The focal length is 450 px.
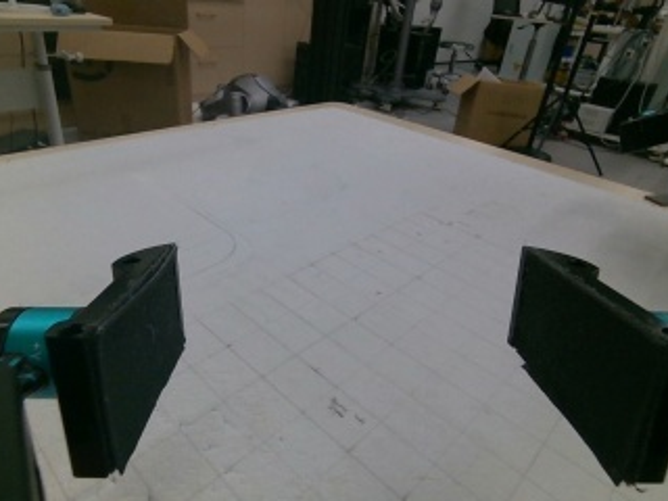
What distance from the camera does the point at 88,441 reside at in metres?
0.065

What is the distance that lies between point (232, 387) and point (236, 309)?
0.050m

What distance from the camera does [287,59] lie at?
10.506 feet

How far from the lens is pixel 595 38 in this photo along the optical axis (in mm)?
3407

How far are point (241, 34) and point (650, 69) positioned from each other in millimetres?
2567

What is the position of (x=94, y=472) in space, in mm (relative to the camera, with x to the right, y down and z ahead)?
(-36, 34, 66)

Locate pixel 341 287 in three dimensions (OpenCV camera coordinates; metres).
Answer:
(0.004, 0.020, 0.252)

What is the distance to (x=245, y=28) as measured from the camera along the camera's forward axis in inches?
111.94

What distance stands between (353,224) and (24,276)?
20.1cm

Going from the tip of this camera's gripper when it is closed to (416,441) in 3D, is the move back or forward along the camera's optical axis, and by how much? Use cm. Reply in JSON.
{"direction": "forward", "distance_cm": 5.7}

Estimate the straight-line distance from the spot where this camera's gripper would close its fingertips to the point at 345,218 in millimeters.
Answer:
214

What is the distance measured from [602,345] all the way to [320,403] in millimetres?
123

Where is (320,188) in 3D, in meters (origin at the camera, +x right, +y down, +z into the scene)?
(-0.012, -0.050, 0.365)

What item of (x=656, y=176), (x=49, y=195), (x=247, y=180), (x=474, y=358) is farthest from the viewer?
(x=656, y=176)

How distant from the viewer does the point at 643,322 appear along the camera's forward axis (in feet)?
0.229

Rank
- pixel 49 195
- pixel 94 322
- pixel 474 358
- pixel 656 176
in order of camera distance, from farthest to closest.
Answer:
pixel 656 176 > pixel 49 195 > pixel 474 358 > pixel 94 322

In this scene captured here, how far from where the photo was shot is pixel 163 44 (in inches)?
77.04

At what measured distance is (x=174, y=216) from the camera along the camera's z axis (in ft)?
0.978

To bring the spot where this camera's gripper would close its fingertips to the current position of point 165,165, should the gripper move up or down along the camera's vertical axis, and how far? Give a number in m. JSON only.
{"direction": "up", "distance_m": 0.079}

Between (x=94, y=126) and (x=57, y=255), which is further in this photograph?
(x=94, y=126)

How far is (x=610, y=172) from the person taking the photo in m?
2.579

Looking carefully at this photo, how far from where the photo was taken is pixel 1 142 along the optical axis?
1904 mm

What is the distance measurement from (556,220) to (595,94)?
10.482ft

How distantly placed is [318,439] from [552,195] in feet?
1.102

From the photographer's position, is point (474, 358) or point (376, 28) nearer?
point (474, 358)

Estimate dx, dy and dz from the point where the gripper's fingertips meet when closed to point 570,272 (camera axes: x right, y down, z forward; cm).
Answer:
(4.2, -0.3, -2.6)
